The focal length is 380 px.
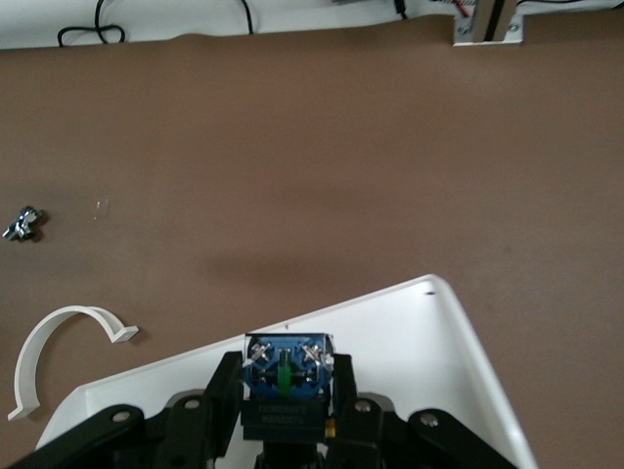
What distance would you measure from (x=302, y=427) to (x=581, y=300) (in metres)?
0.382

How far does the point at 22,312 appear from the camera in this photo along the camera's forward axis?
0.552m

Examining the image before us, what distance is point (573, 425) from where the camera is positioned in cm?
36.5

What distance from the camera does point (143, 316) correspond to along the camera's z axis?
50.4cm

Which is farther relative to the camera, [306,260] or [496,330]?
[306,260]

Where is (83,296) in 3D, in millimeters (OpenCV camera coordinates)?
(-323, 87, 533)

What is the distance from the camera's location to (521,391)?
0.382 m

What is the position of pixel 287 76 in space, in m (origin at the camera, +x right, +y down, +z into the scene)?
(-0.035, -0.224, 0.538)

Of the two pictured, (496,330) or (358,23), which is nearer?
(496,330)

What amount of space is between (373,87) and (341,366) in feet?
1.445

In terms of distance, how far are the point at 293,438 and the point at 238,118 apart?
481mm

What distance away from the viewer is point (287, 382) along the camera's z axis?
0.139m

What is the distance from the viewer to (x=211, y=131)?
546mm

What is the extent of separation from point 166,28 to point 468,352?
0.651 meters

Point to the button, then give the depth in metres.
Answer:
[285,376], 0.139 metres

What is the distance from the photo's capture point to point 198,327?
481mm

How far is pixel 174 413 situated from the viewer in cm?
11.3
